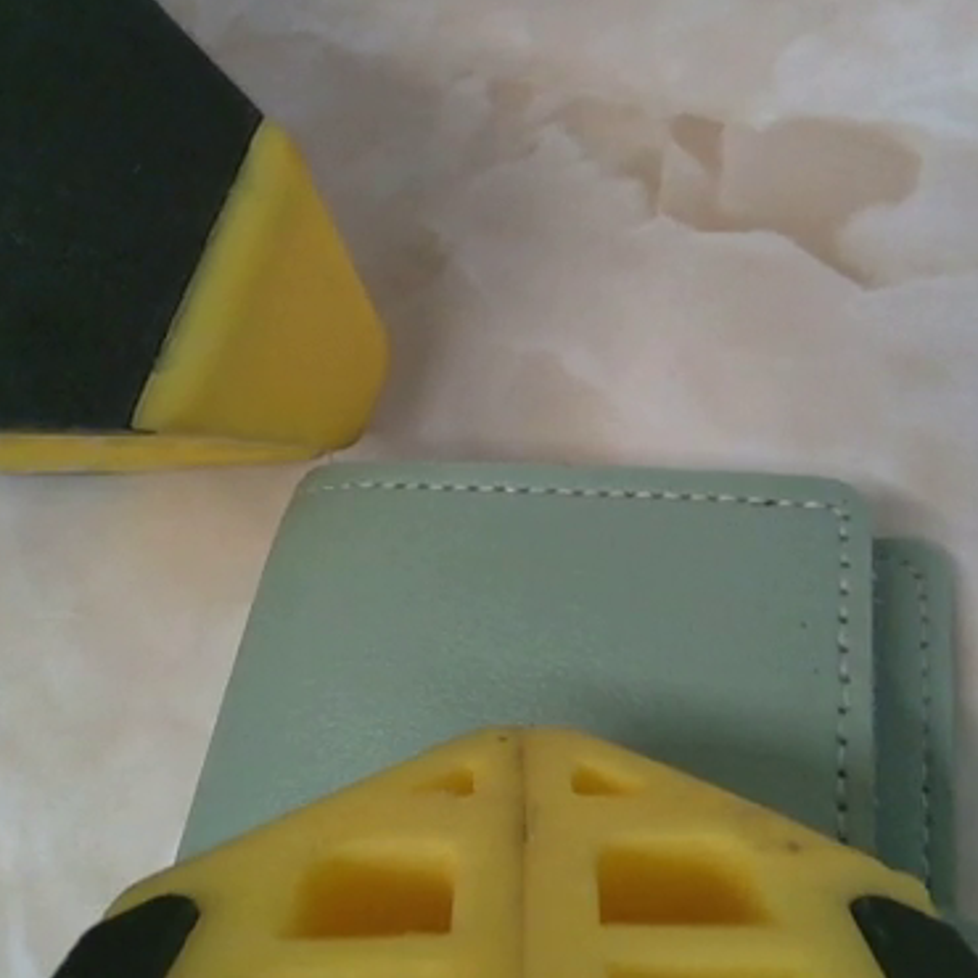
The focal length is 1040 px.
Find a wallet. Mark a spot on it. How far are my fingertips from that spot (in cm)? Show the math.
Where the fingertips would meet: at (530, 784), depth ≈ 9.3 cm
Wallet: at (720, 625), depth ≈ 10.5 cm
Ahead = object depth - fingertip depth = 10.5 - 9.3 = 1.2 cm
Right of the fingertips ≈ 1.9 cm
Down from the fingertips ≈ -1.2 cm
Distance = √(ahead² + right² + down²) = √(1.2² + 1.9² + (-1.2)²) = 2.5 cm
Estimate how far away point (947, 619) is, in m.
0.114
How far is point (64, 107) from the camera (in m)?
0.097
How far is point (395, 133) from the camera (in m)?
0.185
